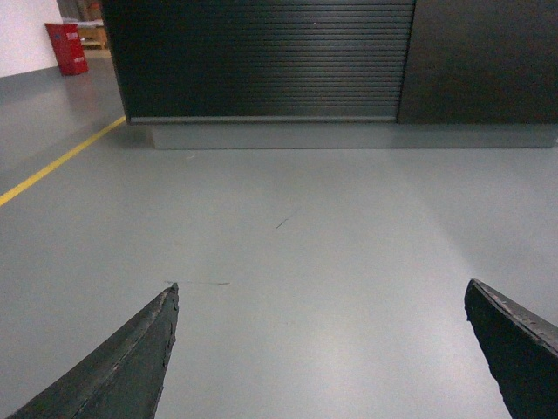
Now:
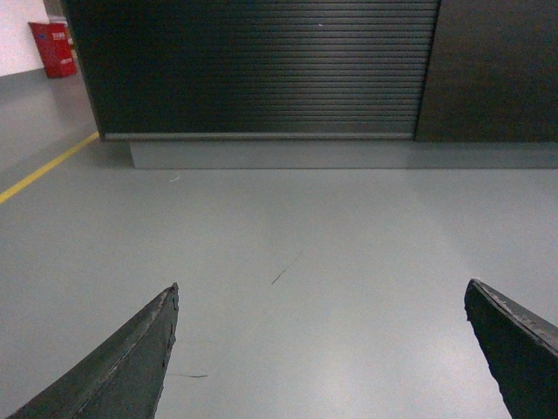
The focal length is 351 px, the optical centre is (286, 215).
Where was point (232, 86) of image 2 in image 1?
[240, 76]
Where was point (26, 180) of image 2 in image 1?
[60, 159]
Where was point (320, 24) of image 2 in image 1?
[314, 23]
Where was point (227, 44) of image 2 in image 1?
[237, 40]
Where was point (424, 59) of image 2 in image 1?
[403, 52]
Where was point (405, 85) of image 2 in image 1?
[388, 74]
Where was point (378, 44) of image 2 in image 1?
[364, 40]
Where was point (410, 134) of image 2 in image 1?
[392, 117]
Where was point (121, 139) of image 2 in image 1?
[144, 122]
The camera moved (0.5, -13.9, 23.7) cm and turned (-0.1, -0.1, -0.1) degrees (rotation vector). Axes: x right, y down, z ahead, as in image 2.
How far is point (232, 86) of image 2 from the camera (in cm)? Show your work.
Same point in image 1: (240, 76)
Lens distortion: small
Corrected for the turn = (240, 76) rotated by (0.1, 0.1, 0.1) degrees = (241, 75)
Disparity in y = 75 - 86 = -11 px
Pixels from centre = 75 - 215 = -140 px
Depth = (focal length * move down - pixels from centre * move ahead) / disparity = (351 * (-13.9) - (-140) * 23.7) / (-11) = (-4878.9 - (-3318)) / (-11) = -1560.9 / (-11) = 141.9 cm
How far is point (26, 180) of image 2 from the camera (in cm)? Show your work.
Same point in image 1: (60, 159)
Lens distortion: small
Corrected for the turn = (60, 159) rotated by (0.1, 0.1, 0.1) degrees = (61, 158)
Disparity in x = 61 - 26 = 35 px
Pixels from centre = 61 - 286 = -225 px
Depth = (focal length * move right - pixels from centre * move ahead) / disparity = (351 * 0.5 - (-225) * 23.7) / 35 = (175.5 - (-5332.5)) / 35 = 5508 / 35 = 157.4 cm
